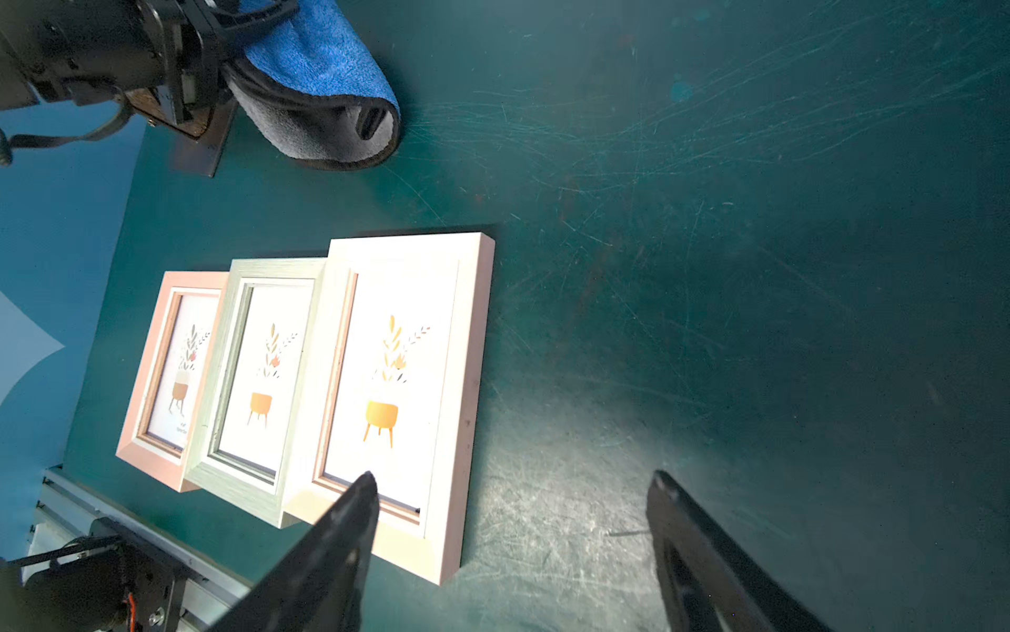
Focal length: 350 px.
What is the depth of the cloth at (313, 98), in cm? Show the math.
Real size ≈ 10.2 cm
Endpoints: (262, 133), (373, 58)
Apparent size = √((373 - 262)² + (133 - 58)²) = 134 px
Distance from the camera = focal length × real size / apparent size = 350 × 10.2 / 134 = 26.6 cm
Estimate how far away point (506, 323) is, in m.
0.233
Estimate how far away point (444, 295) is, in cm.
24.5
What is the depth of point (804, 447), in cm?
15.8
